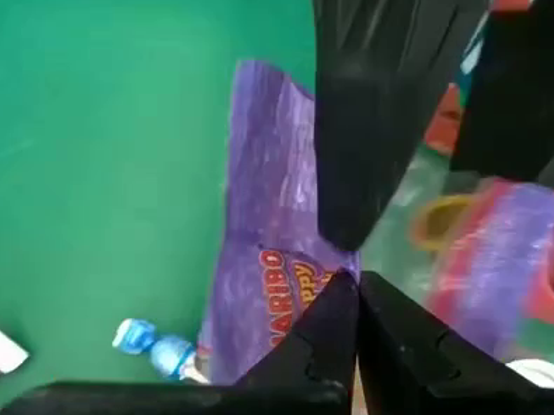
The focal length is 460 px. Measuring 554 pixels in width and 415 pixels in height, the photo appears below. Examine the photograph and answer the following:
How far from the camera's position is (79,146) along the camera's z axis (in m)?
0.274

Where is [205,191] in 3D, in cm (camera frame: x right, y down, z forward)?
(-4.3, -1.0, 27.9)

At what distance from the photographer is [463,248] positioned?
4.21 inches

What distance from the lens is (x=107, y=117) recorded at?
0.923 ft

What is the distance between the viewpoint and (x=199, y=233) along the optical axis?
272mm

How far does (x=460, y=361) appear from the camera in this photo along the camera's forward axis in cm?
6.2

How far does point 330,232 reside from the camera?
0.094 m

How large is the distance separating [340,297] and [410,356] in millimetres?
25

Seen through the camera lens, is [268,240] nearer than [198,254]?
Yes

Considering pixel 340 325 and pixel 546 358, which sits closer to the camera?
pixel 340 325

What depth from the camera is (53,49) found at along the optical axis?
287 millimetres

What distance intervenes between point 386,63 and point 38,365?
0.792 feet

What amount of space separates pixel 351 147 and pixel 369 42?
0.019 m

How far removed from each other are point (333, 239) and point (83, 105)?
237 mm

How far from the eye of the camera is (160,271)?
0.860 ft

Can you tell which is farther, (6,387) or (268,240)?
(6,387)

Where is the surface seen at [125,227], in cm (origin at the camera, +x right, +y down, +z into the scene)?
(-8.7, 1.2, 26.5)

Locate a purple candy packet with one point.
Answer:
[269,226]
